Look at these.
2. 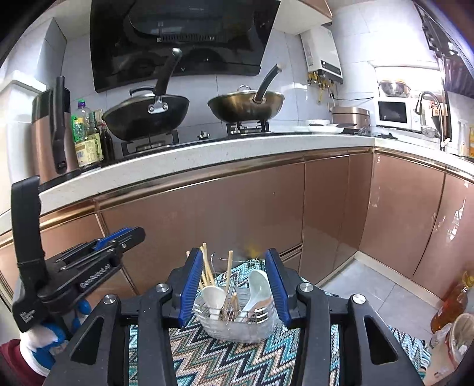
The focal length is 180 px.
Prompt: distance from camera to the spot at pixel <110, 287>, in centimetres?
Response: The spot at pixel <110, 287> sits about 36.1 centimeters away.

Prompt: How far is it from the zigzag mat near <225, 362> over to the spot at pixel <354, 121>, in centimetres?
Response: About 148.3 centimeters.

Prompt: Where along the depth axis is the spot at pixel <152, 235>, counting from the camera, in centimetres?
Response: It's roughly 38.1 centimeters from the lens.

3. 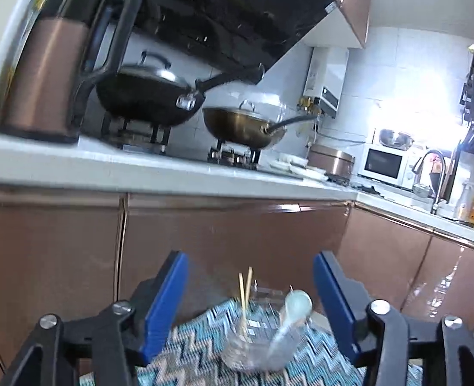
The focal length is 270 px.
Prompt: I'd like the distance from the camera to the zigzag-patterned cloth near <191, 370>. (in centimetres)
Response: The zigzag-patterned cloth near <191, 370> sits about 40.1 centimeters away.

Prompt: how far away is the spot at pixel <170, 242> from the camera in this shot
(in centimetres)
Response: Roughly 47.5 centimeters.

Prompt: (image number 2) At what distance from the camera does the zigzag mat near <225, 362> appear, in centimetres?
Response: It's about 24.8 centimeters away.

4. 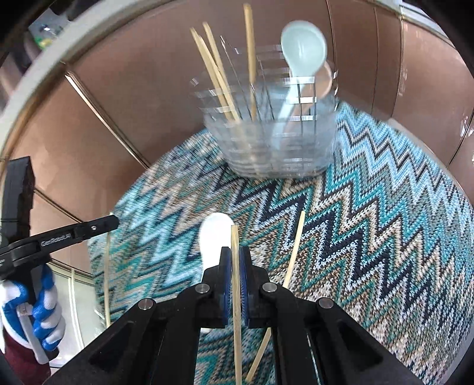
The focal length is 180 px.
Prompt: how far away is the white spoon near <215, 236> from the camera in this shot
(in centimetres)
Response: The white spoon near <215, 236> sits about 20.8 centimeters away.

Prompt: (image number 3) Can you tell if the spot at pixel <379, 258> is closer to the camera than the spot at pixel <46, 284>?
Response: No

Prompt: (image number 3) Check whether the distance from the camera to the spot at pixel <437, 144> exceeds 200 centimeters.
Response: No

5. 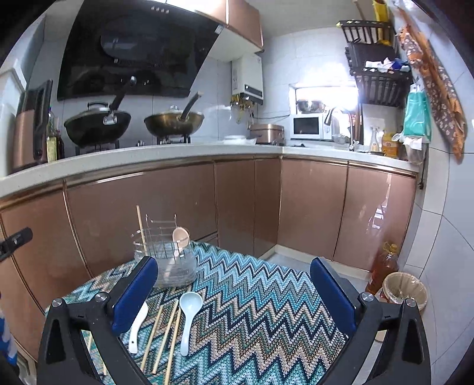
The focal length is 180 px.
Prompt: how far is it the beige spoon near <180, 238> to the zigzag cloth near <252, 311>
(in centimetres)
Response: They're about 23.5 centimeters apart.

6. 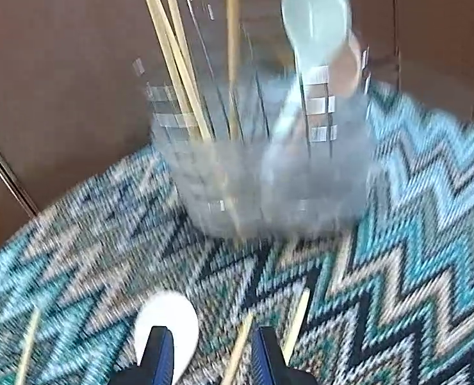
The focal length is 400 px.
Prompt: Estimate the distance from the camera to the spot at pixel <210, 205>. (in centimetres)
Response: That's 27.7 centimeters.

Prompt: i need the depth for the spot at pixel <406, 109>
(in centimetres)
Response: It's 37.8 centimeters away.

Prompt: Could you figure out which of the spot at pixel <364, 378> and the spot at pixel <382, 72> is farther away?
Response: The spot at pixel <382, 72> lies farther out.

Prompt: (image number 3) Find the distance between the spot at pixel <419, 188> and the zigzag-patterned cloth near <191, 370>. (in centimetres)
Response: About 167.5 centimeters, straight-line.

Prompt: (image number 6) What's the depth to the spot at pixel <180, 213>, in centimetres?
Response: About 33.1 centimeters.

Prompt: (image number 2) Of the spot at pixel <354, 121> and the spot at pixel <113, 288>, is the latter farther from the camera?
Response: No

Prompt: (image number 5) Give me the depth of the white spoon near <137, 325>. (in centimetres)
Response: The depth is 26.7 centimeters.

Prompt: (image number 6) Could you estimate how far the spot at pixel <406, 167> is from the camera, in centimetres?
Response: It's 32.2 centimeters away.

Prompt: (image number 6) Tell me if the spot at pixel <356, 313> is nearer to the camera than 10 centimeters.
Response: No

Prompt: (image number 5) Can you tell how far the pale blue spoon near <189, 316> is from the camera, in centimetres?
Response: That's 31.4 centimeters.

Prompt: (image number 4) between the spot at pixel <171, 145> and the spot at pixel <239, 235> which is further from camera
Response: The spot at pixel <171, 145> is more distant.

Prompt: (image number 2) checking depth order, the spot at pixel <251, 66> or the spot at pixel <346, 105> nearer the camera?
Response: It's the spot at pixel <251, 66>.

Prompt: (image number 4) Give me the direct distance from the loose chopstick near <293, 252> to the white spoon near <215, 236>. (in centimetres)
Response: Around 9.1 centimeters.

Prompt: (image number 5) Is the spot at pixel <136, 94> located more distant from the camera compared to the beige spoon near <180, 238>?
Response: Yes

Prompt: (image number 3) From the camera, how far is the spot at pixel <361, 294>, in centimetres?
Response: Roughly 8.6 centimeters.

